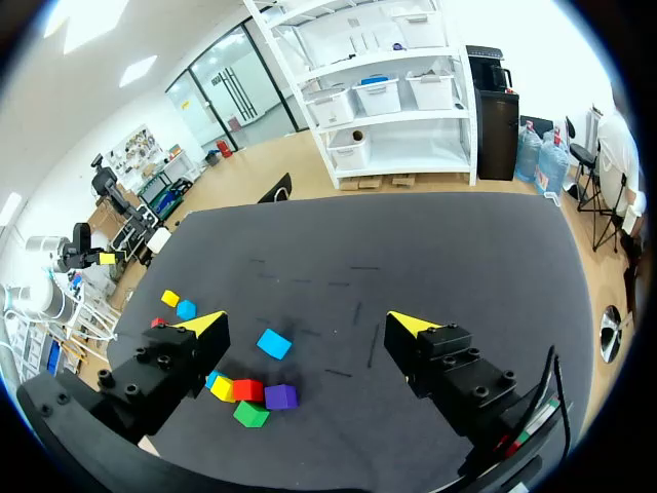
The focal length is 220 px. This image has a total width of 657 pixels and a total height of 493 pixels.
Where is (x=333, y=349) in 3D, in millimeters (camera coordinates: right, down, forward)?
(24, 145, 257)

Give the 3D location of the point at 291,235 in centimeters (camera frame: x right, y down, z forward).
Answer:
(-4.8, -0.7, 44.4)

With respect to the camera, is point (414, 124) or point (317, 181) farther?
point (317, 181)

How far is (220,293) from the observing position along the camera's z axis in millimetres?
409

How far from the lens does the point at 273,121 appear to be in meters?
3.510

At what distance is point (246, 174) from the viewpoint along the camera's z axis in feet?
9.800

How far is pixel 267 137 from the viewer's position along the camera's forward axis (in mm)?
3839

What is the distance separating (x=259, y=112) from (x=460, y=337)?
166.54 inches

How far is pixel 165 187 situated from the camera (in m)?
3.669

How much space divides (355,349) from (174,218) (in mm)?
3866

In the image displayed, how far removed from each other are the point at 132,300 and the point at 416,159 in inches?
72.55

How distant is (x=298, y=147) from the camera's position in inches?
115.77

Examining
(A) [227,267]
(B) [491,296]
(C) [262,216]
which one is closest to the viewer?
(B) [491,296]

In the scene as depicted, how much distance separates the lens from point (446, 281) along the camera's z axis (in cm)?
25.5

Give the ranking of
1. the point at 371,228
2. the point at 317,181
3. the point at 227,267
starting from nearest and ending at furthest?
the point at 371,228 < the point at 227,267 < the point at 317,181

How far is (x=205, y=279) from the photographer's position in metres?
0.456

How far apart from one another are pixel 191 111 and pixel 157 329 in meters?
5.386

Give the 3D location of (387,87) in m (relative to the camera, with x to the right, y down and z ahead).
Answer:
(0.435, -0.902, 1.008)

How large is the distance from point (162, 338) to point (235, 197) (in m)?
2.737

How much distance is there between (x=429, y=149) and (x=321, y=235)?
60.76 inches

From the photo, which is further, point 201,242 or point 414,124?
point 414,124

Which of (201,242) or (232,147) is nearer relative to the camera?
(201,242)

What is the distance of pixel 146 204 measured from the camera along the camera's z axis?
310.7cm
